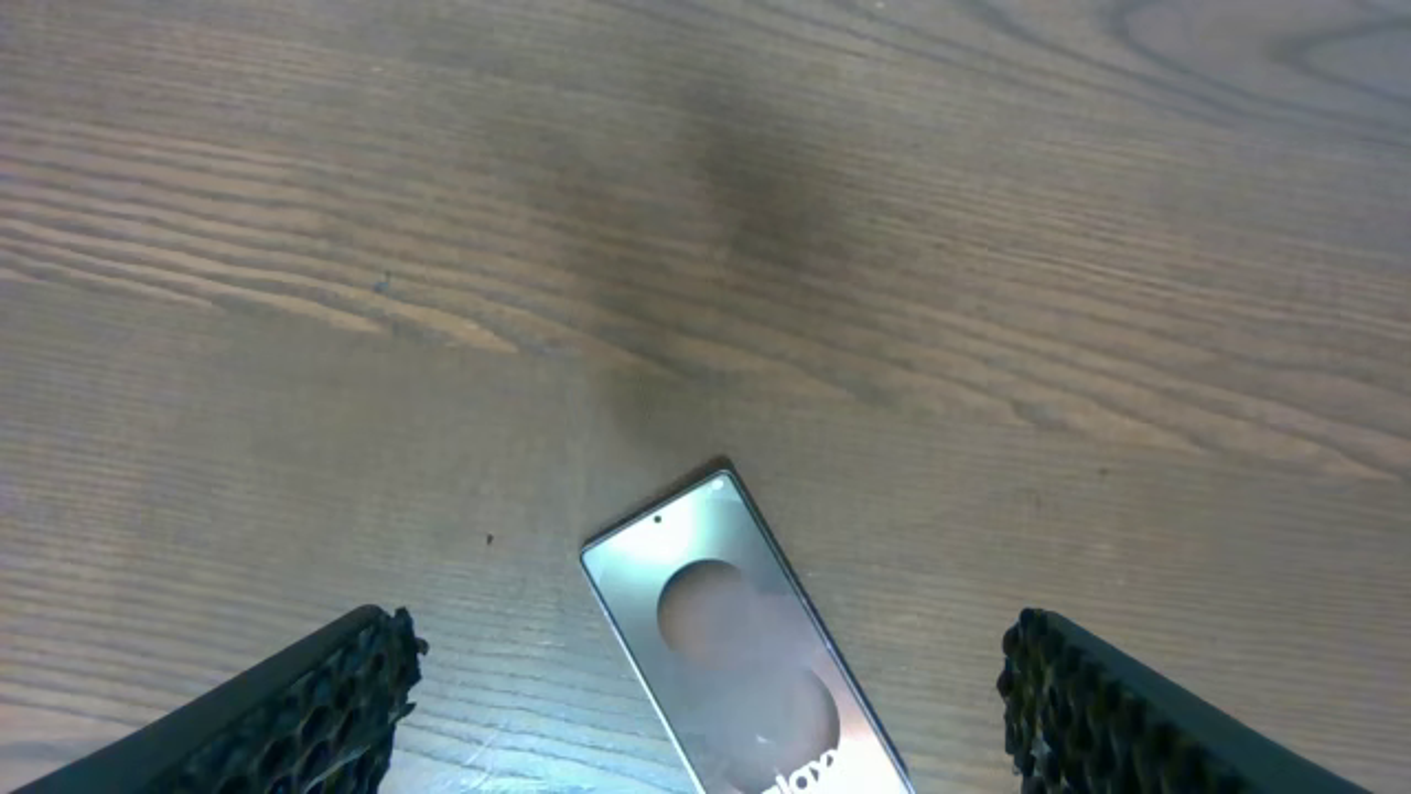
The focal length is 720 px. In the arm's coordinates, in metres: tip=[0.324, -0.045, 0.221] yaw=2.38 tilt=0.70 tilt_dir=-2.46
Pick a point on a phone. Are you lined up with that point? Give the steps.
Phone: pixel (766, 715)
Where the gripper would land if lowered straight down: (649, 596)
Offset right in the image ≈ 0.053 m
Offset up in the image ≈ -0.049 m
Image right, in the arm's axes = (cos(yaw), sin(yaw)) = (cos(2.38), sin(2.38)) = (-0.724, 0.690)
Image up, in the arm's axes = (-sin(yaw), cos(yaw)) = (-0.690, -0.724)
Move = offset right × image right + offset up × image up = 0.053 × (-0.724, 0.690) + (-0.049) × (-0.690, -0.724) = (-0.005, 0.072) m
Goal = tip + move = (0.324, -0.045) + (-0.005, 0.072) = (0.319, 0.027) m
Distance to move = √((-0.005)² + 0.072²) = 0.072 m
Lined up (within 0.02 m)? 0.072 ≥ 0.02, so no
